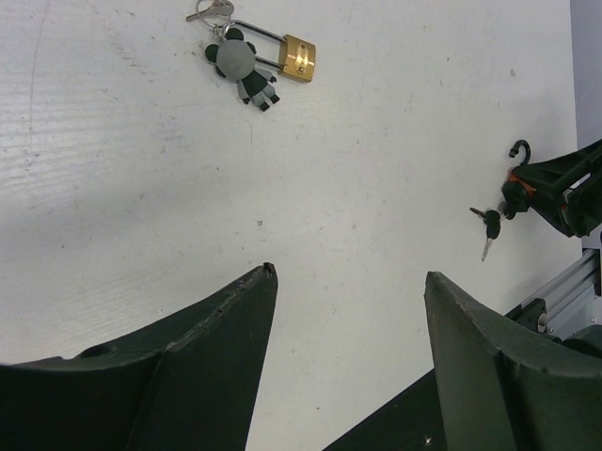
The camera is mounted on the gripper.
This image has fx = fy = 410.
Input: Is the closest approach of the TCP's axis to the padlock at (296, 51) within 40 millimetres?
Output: No
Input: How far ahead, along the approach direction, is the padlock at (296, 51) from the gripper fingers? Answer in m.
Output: About 0.223 metres.
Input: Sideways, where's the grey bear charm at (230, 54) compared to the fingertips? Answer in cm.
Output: For the grey bear charm at (230, 54): 8.6 centimetres to the left.
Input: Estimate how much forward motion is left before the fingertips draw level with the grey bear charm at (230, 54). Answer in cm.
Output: Approx. 18.3 centimetres.
